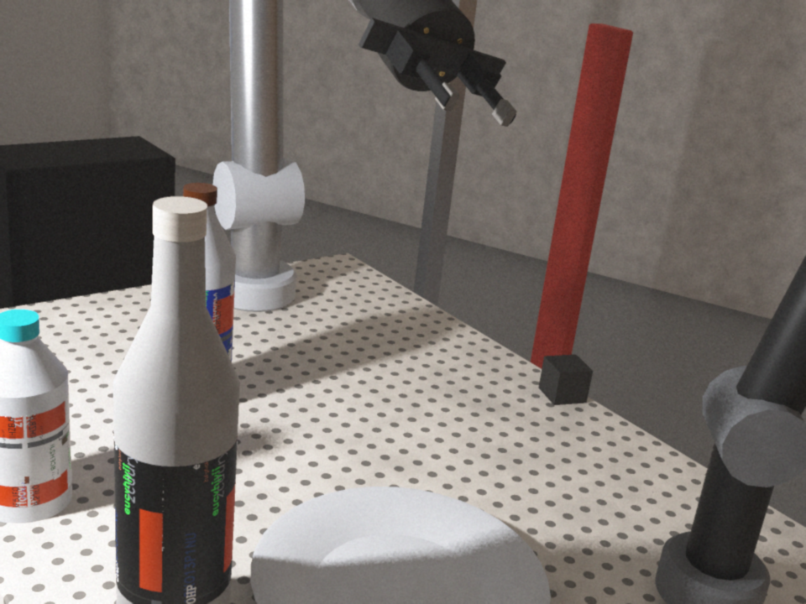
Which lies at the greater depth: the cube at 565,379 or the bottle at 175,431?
The cube, it's more distant.

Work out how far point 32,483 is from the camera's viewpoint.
Depth: 74.6 centimeters.

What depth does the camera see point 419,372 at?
Roughly 106.1 centimeters from the viewpoint.

